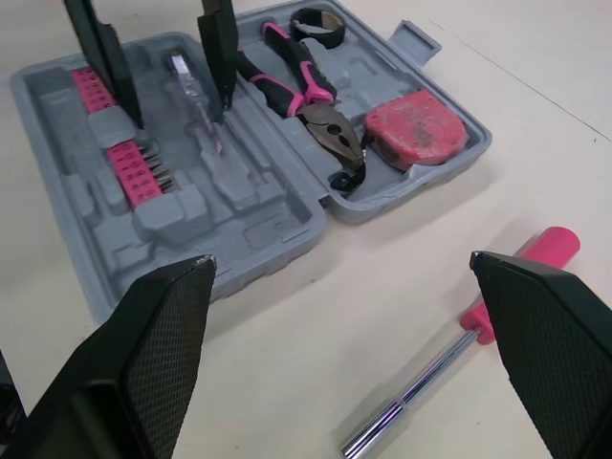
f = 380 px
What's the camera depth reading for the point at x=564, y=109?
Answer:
about 29.1cm
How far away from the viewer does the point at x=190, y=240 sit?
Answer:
about 19.7cm
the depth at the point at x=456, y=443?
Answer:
about 15.8cm
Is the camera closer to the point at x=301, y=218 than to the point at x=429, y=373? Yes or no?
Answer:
no
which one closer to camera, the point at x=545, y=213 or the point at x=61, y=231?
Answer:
the point at x=61, y=231
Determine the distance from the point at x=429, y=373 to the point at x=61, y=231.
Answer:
about 19.0cm
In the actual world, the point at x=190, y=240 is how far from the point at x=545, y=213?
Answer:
about 21.0cm
